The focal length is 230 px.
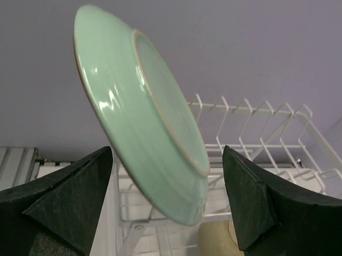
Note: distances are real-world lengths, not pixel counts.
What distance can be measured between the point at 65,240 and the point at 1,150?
46.2 centimetres

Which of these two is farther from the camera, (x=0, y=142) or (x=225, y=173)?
(x=0, y=142)

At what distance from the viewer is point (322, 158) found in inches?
24.68

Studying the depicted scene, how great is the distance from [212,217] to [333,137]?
0.561m

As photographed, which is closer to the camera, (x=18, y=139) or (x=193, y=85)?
(x=193, y=85)

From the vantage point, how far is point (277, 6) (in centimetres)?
33.1

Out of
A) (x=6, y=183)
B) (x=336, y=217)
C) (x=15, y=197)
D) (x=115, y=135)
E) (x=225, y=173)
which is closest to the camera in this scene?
(x=336, y=217)

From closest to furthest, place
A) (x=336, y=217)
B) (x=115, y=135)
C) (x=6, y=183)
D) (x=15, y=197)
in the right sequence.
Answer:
1. (x=336, y=217)
2. (x=15, y=197)
3. (x=115, y=135)
4. (x=6, y=183)

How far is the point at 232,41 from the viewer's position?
362 millimetres

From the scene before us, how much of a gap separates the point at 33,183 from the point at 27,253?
0.089 feet

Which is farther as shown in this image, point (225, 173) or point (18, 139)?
point (18, 139)

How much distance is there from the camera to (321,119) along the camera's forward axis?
0.569 metres

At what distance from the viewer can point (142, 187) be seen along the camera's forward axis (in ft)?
0.397

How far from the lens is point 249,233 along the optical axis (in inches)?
3.75

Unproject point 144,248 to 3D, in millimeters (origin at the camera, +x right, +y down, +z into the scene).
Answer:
(-47, 212, 404)

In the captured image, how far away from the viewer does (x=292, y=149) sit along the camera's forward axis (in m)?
0.657

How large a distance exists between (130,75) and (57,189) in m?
0.074

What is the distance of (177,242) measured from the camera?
1.394ft

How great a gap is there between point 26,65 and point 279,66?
0.423 metres

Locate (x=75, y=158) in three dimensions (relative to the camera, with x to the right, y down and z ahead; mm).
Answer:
(-214, 69, 516)

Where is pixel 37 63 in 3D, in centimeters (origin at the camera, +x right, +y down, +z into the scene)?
(-19.8, -9.6, 33.9)

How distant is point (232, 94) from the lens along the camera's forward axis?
44.9cm

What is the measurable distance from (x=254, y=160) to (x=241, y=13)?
41.3cm
